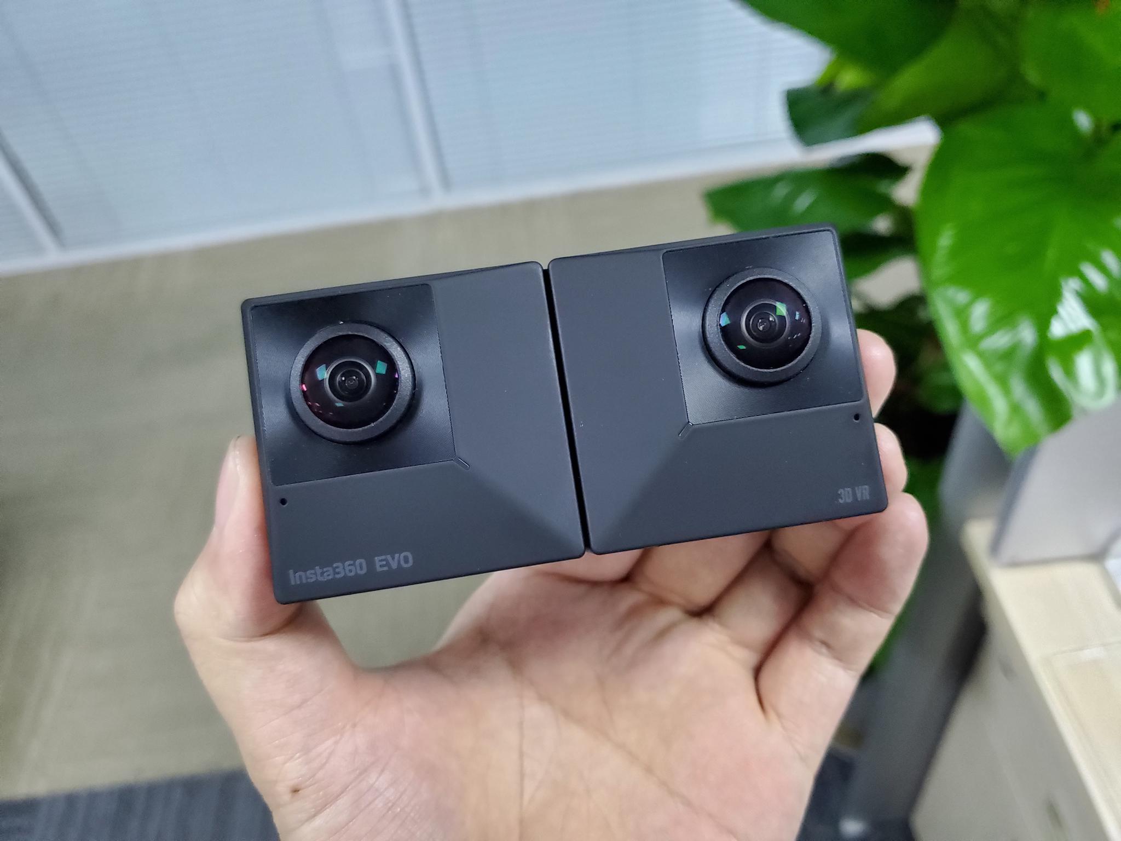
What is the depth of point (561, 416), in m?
0.13
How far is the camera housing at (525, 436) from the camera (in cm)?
14.6
